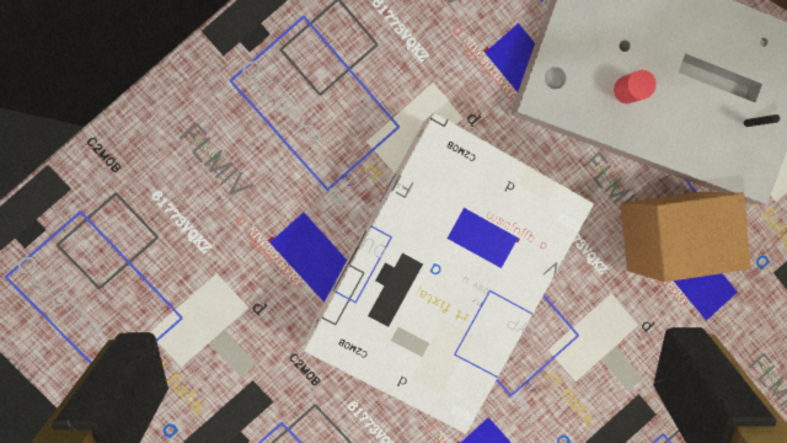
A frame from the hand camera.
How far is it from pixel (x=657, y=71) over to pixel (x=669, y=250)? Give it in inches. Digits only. 6
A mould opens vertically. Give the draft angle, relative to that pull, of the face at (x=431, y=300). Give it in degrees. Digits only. 90
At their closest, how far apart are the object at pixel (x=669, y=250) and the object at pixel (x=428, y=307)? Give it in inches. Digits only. 2
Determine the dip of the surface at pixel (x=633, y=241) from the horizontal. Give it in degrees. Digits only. 90
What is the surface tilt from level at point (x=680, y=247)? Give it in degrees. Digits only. 0
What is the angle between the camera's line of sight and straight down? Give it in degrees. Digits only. 6
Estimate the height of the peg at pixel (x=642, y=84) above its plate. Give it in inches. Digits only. 1
